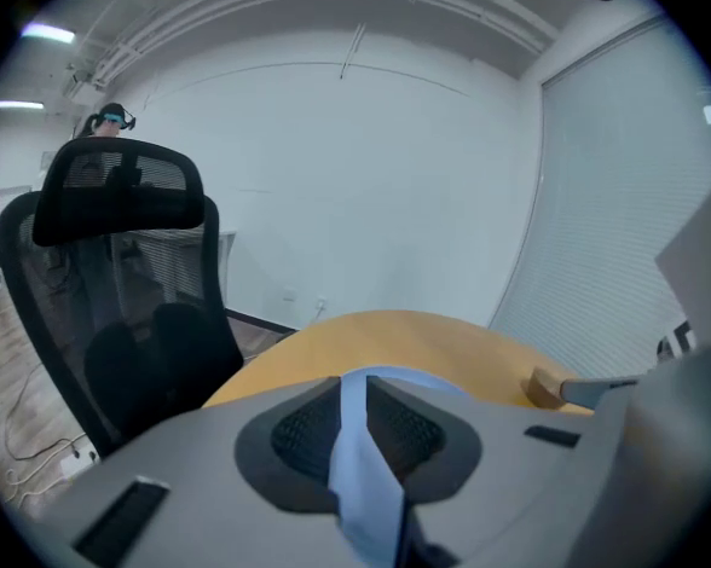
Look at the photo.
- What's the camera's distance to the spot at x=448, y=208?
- About 104.7 cm.
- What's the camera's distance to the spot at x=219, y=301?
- About 41.6 cm.
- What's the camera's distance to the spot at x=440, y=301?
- About 120.4 cm.
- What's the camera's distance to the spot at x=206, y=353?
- About 35.7 cm.
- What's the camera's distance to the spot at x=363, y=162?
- About 101.7 cm.
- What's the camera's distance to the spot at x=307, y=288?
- About 127.0 cm.
